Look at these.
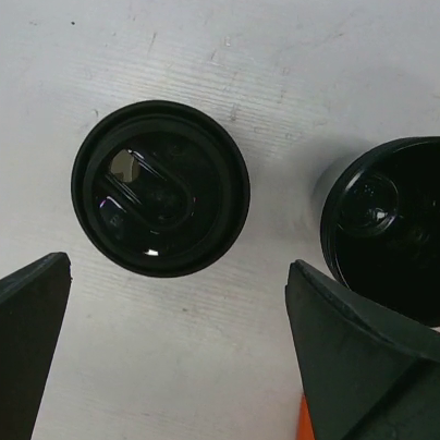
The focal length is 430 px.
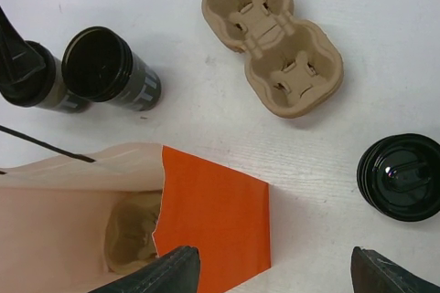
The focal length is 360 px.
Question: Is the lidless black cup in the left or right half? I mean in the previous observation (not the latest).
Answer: right

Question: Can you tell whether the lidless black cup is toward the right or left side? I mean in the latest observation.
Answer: left

